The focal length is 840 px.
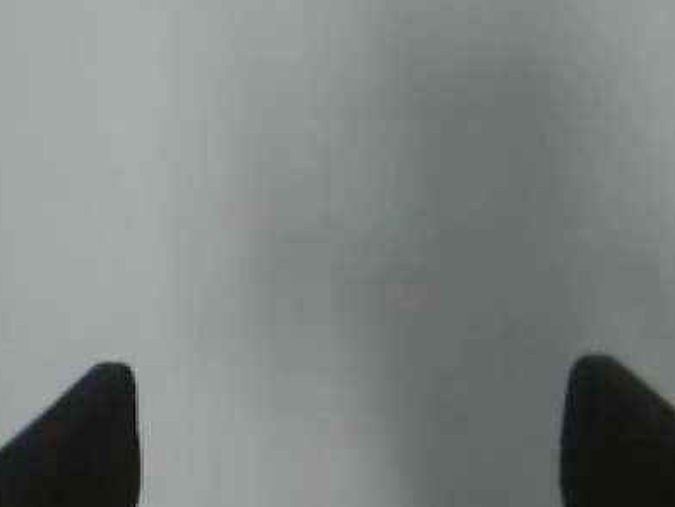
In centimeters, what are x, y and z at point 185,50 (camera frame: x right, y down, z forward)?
(-5.2, -7.0, 28.6)

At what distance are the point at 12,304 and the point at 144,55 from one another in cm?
10.0

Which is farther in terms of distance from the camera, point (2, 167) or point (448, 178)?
point (2, 167)

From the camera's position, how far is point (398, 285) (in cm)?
25.8

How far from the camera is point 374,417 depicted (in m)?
0.259

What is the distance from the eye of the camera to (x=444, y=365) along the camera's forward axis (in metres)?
0.253

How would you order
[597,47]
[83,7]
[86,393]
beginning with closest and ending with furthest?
1. [86,393]
2. [597,47]
3. [83,7]

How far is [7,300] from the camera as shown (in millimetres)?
304

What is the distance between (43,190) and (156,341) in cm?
7.1

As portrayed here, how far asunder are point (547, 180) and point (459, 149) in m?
0.027

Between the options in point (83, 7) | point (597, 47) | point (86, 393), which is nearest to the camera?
point (86, 393)

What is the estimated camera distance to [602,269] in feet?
0.784

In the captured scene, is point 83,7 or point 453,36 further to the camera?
point 83,7

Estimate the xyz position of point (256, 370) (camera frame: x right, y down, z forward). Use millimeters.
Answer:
(-26, 37, 272)

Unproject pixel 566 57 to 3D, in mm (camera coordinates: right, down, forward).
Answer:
(67, -57, 244)

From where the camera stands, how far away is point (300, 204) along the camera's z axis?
26.9cm

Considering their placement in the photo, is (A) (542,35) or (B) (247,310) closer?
(A) (542,35)

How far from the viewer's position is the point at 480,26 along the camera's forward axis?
0.828 feet

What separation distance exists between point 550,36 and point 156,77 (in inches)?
5.26

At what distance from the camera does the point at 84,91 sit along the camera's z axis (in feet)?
0.979

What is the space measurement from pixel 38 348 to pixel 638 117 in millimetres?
211

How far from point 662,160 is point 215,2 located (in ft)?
0.503

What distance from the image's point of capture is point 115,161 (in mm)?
293
